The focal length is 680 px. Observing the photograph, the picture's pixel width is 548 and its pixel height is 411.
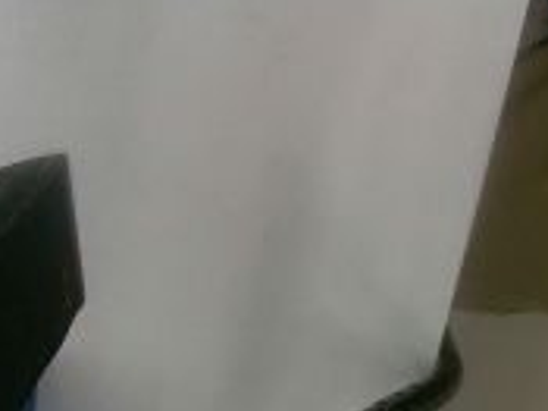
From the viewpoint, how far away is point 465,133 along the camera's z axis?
0.23 metres

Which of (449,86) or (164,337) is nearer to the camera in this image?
(449,86)

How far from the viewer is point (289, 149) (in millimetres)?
233

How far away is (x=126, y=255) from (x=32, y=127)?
0.05 metres

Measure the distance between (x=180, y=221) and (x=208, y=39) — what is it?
0.06 metres

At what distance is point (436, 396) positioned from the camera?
0.23 meters

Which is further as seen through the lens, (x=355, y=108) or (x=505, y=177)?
(x=505, y=177)

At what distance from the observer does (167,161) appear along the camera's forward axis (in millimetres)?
233

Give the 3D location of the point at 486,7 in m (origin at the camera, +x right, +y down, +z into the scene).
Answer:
(0.072, -0.067, 0.222)

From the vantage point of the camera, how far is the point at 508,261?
37.0 centimetres

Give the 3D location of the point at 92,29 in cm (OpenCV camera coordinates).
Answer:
(-6.0, -5.8, 22.2)

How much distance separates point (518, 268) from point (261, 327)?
183 millimetres

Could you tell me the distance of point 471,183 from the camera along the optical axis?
23.7 cm

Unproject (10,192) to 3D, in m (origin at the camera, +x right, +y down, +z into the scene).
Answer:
(-0.031, -0.002, 0.081)

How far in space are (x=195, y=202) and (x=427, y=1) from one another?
0.10m

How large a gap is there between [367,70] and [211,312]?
10.1 cm

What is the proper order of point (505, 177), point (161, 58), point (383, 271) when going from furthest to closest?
point (505, 177) > point (383, 271) > point (161, 58)

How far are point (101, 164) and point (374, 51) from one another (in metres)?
0.10

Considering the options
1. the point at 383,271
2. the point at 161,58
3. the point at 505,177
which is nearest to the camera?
the point at 161,58

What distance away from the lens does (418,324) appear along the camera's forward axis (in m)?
0.25

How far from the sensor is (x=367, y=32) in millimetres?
223

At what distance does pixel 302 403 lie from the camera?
0.26 metres
